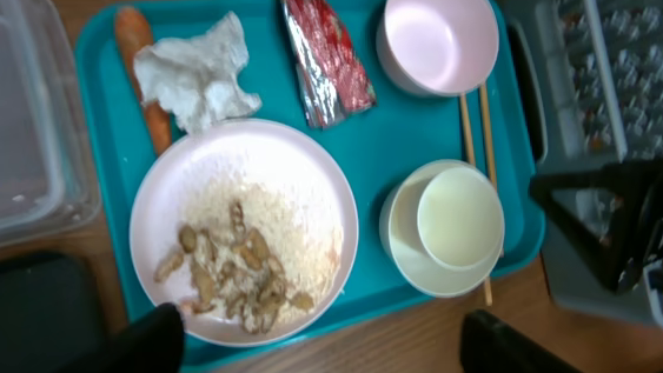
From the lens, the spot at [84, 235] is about 0.29 m away.
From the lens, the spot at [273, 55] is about 0.35 m away.
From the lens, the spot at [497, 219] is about 0.36 m away.
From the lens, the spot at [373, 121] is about 0.37 m away.
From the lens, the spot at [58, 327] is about 0.28 m away.
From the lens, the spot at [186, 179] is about 0.30 m away.
